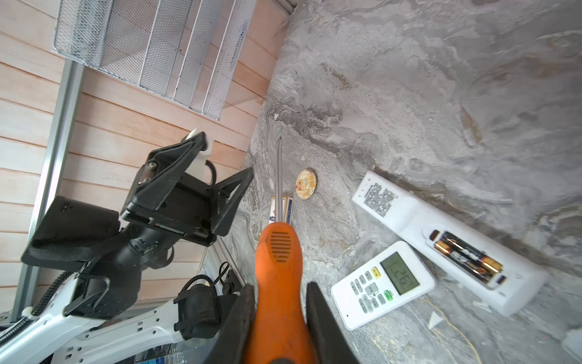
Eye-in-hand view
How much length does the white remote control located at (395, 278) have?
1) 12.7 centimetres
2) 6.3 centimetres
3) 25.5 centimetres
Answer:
1
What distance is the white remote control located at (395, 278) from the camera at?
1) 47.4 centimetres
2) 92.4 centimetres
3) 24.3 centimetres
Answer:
3
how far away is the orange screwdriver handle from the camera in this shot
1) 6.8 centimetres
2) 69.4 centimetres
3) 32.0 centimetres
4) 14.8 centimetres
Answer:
1
